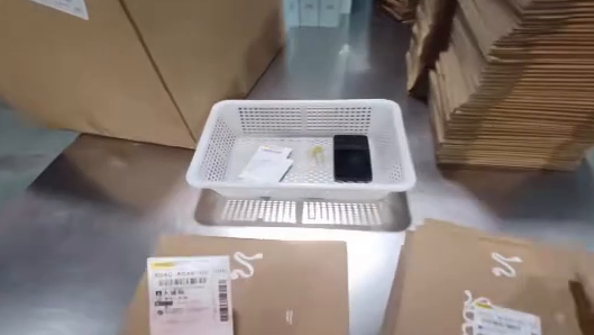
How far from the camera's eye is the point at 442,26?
2.537ft

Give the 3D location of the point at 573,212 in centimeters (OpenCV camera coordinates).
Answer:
(51.5, 11.1, 68.7)

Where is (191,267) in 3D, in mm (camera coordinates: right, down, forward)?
(-105, 131, 345)

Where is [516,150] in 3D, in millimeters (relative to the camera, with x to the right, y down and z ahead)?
(425, -44, 716)

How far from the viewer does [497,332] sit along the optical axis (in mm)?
457

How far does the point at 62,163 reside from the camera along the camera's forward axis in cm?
89.0

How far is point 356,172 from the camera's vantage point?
2.510 feet

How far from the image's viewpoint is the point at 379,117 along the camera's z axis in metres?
0.77

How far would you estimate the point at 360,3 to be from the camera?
5.062ft

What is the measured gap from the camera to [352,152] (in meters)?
0.81

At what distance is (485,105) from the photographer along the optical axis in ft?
2.04

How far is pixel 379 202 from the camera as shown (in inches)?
28.22
